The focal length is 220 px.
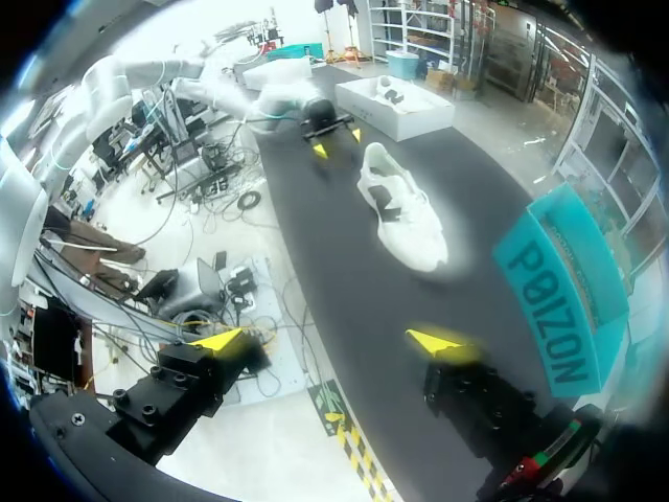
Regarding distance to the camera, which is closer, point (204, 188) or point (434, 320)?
point (434, 320)

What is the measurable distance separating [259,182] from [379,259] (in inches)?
62.39

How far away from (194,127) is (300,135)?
2001mm

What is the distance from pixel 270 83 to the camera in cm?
96.7

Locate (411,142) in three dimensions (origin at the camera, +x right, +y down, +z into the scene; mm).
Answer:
(265, -345, 599)

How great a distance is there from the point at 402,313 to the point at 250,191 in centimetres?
164.0

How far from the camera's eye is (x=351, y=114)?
728 millimetres

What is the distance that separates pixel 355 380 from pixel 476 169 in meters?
0.637

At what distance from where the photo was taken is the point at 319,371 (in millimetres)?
984

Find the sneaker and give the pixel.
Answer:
[402, 215]

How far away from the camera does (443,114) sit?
1.893 feet

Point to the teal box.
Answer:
(563, 303)

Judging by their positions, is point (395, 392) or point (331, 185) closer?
point (395, 392)

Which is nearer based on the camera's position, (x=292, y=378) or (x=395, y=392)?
(x=395, y=392)

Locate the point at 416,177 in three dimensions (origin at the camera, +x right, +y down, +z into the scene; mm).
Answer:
(233, -196, 521)

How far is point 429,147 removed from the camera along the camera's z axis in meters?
0.579

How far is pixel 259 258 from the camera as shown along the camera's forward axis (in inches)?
49.42

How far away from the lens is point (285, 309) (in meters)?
1.139

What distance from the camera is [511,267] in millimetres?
334
